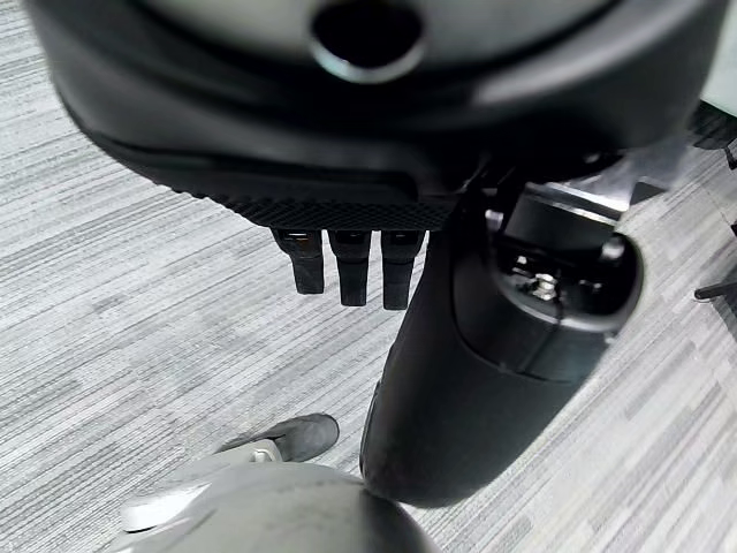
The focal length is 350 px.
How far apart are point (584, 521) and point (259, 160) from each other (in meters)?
0.865

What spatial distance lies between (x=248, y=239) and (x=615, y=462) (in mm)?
835

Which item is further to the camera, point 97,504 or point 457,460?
point 97,504

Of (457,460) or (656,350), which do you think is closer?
(457,460)

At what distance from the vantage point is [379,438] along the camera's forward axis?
0.272ft

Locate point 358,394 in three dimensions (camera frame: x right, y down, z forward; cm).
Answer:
(-4.5, 17.8, 59.0)

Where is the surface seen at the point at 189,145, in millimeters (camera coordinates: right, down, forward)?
(-29, -21, 52)

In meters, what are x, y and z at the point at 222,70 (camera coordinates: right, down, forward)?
(-0.020, -0.027, 0.043)

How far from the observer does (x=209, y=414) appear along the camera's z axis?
0.531 m

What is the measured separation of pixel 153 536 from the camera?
0.551 ft

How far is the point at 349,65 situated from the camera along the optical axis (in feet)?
0.143

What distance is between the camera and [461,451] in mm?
70

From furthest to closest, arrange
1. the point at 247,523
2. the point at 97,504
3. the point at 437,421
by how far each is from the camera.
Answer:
the point at 97,504 → the point at 247,523 → the point at 437,421

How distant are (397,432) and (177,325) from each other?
1.865 feet

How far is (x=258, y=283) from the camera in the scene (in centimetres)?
58.0

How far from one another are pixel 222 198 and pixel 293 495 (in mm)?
135

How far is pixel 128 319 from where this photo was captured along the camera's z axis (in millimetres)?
527

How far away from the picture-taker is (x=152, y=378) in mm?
521

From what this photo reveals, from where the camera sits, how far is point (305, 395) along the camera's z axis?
22.35 inches

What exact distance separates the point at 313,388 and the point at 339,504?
1.474ft

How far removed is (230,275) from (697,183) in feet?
4.040

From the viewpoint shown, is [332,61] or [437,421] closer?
[332,61]

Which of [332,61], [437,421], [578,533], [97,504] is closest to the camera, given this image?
[332,61]
